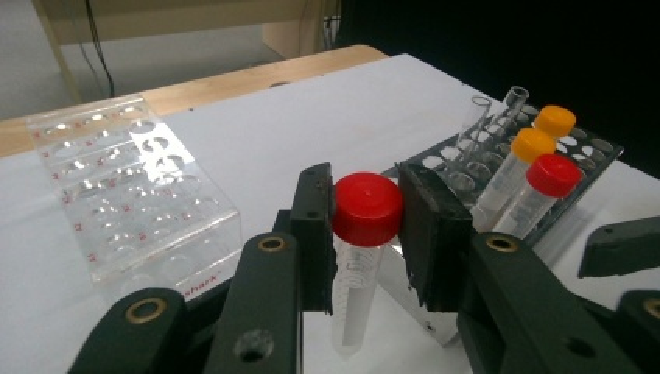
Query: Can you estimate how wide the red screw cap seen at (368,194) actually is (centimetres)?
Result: 1.7 cm
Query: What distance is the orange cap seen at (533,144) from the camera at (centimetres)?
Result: 18.4 cm
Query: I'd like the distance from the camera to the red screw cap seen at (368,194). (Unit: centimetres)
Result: 9.2 cm
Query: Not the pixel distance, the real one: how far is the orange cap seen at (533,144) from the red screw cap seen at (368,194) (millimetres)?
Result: 139 mm
